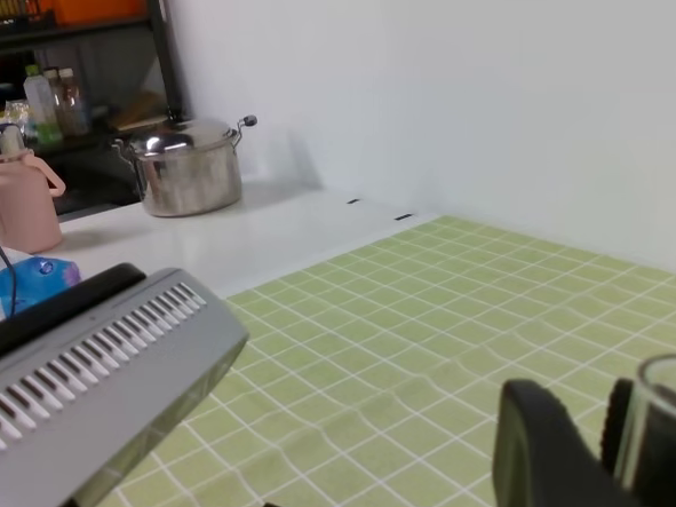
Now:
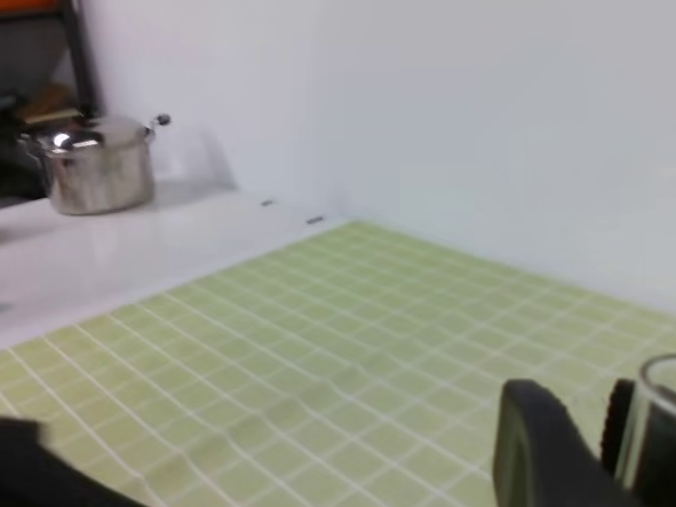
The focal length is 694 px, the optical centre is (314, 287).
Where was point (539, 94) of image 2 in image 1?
[650, 70]
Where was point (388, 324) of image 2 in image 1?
[486, 319]
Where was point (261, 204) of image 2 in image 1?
[348, 202]
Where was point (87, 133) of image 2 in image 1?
[177, 135]
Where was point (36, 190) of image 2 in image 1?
[129, 198]
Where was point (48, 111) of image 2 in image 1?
[139, 119]
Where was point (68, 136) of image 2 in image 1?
[158, 139]
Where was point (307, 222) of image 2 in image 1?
[395, 219]
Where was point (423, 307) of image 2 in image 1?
[524, 301]
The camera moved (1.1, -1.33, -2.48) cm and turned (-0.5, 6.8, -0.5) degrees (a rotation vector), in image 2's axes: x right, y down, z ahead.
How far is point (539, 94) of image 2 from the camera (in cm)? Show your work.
In image 1: (650, 70)
Lens distortion: small
Without the rotation = (650, 70) rotated by (0.5, -6.8, 0.5) degrees = (556, 76)
Parallax in y = 76 - 94 = -18 px
Pixels from centre = 76 - 287 = -211 px
Depth = (focal length · move down - pixels from centre · move ahead) / parallax = (694 · (-1.33) - (-211) · (-2.48)) / (-18) = (-923.02 - 523.28) / (-18) = -1446.3 / (-18) = 80.3 cm
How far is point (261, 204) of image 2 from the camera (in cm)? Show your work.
In image 1: (348, 202)
Lens distortion: small
Without the rotation = (348, 202) rotated by (0.5, -6.8, 0.5) degrees = (266, 196)
Parallax in y = 196 - 204 = -8 px, too small to triangulate
Depth ≈ 126.5 cm
